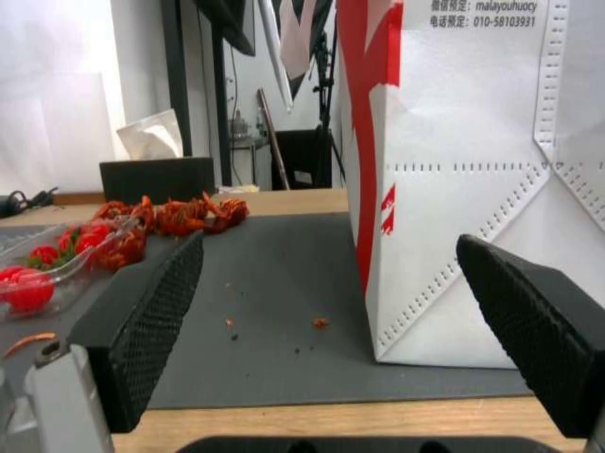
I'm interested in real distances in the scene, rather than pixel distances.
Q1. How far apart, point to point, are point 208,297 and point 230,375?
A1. It comes to 0.113 metres.

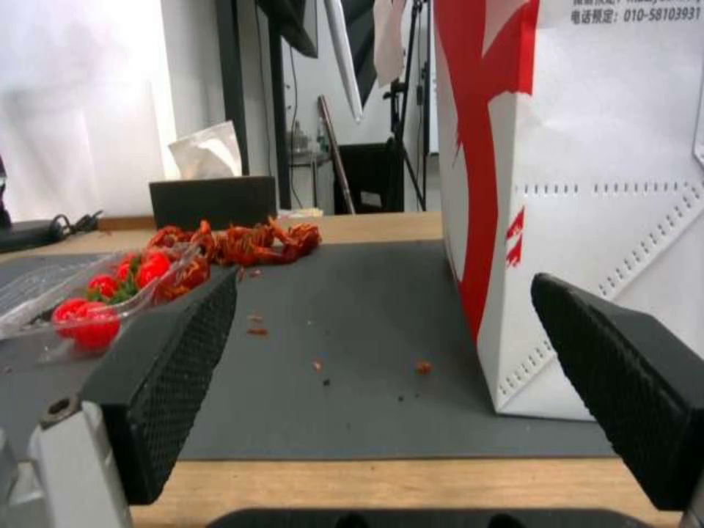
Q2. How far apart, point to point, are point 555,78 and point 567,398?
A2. It comes to 0.135 metres.

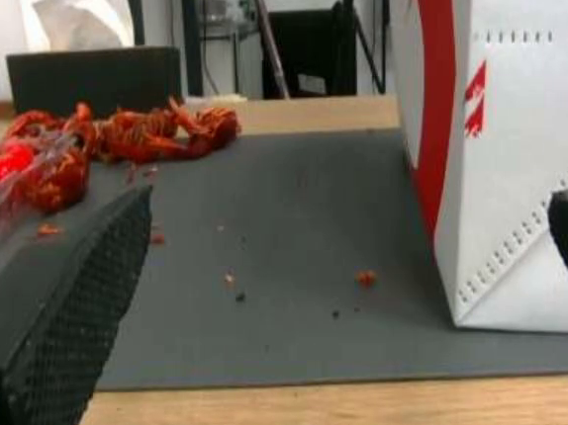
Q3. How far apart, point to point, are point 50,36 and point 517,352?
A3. It comes to 0.727 metres.

